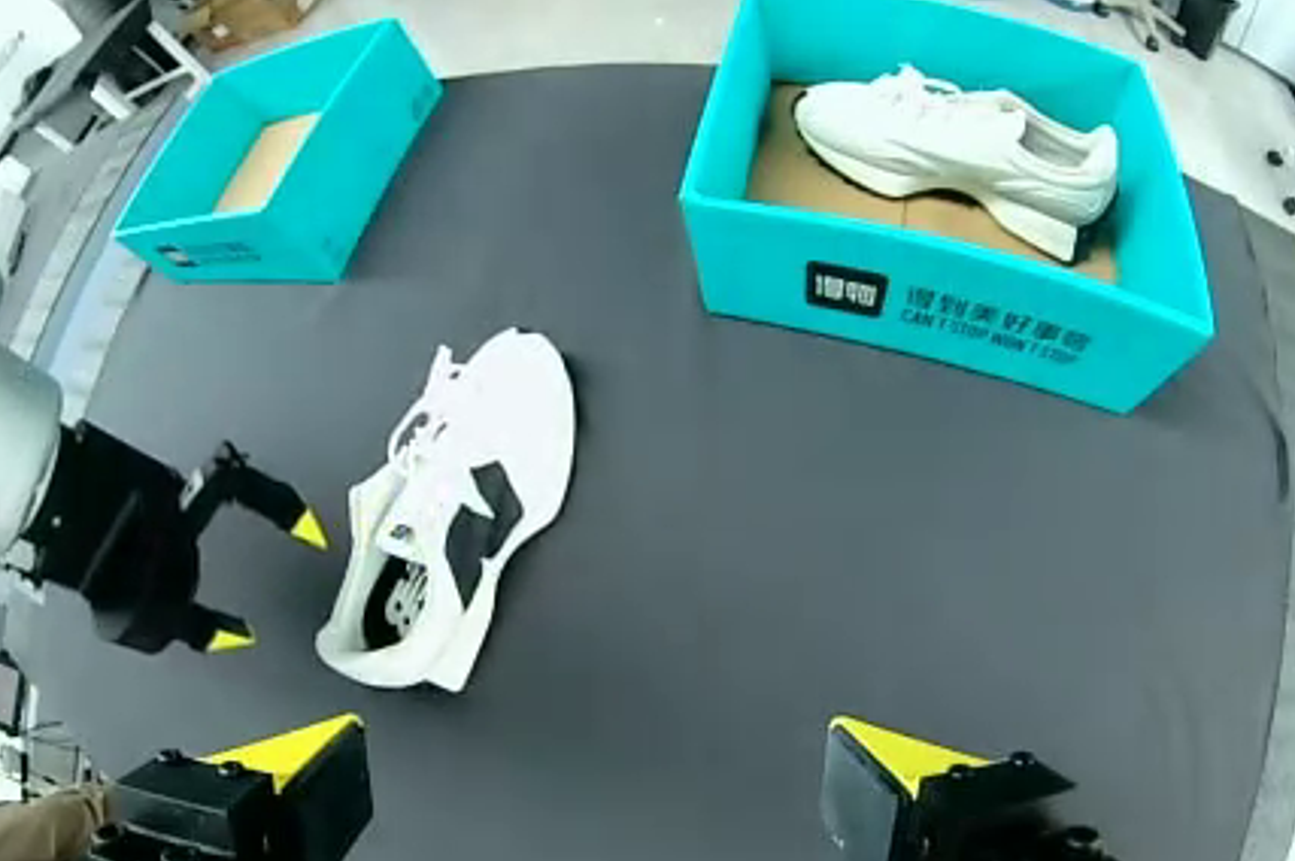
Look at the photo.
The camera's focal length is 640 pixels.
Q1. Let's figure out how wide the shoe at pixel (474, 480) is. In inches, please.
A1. I'd put it at 4.8 inches.

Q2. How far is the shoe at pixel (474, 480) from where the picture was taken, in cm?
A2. Roughly 44.8 centimetres.

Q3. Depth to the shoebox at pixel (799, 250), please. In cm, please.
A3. About 37.7 centimetres.

